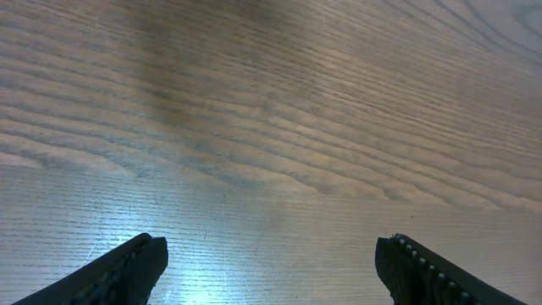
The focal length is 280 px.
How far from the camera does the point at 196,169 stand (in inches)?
8.95

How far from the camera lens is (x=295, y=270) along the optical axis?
26.9cm

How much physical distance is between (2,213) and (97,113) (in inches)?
3.60

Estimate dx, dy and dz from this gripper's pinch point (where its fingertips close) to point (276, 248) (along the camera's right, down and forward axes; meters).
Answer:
(0.004, 0.057, 0.164)

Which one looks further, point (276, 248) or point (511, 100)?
point (511, 100)

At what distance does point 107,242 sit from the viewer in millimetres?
211

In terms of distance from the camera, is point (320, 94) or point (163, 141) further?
point (320, 94)

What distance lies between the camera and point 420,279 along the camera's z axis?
0.078 meters

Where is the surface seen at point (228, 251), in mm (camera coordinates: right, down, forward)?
(-40, 87, 244)

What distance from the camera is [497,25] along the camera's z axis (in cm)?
32.7

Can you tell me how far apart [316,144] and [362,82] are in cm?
7.8

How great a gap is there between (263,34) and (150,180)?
152 millimetres

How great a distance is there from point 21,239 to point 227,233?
0.146 m

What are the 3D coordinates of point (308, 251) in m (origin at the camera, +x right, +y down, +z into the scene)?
(0.035, 0.097, 0.272)

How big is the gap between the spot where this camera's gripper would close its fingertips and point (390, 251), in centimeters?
4.3

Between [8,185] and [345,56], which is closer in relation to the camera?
[8,185]

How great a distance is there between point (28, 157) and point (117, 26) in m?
0.110

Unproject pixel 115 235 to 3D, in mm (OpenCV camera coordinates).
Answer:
(-122, 64, 212)

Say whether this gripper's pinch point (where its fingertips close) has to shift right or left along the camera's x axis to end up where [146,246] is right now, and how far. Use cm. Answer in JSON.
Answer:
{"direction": "left", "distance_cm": 4.1}

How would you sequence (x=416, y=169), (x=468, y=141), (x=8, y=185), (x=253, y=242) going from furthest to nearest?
(x=468, y=141) > (x=416, y=169) > (x=253, y=242) > (x=8, y=185)

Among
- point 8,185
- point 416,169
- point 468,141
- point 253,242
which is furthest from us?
point 468,141

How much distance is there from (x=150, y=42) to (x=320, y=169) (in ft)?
0.593

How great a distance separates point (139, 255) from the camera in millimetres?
85

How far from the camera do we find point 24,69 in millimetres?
183

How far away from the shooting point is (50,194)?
0.639ft

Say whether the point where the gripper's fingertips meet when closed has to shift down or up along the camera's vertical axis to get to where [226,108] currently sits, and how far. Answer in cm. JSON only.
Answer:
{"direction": "up", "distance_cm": 7.1}

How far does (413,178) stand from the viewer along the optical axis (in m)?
0.307
